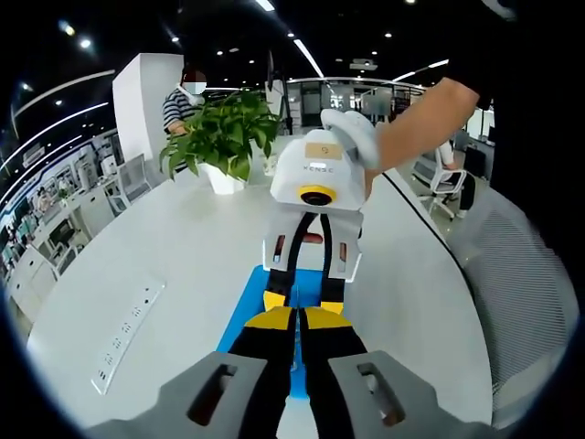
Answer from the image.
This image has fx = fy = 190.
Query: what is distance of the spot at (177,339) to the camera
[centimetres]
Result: ~21.0 centimetres
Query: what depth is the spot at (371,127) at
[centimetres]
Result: ~12.6 centimetres
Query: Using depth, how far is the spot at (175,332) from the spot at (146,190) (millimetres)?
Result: ~2383 millimetres
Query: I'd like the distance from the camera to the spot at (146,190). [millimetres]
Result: ~1845 millimetres
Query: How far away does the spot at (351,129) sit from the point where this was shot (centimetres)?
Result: ~12.6 centimetres
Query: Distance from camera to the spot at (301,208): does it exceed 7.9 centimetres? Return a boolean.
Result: True
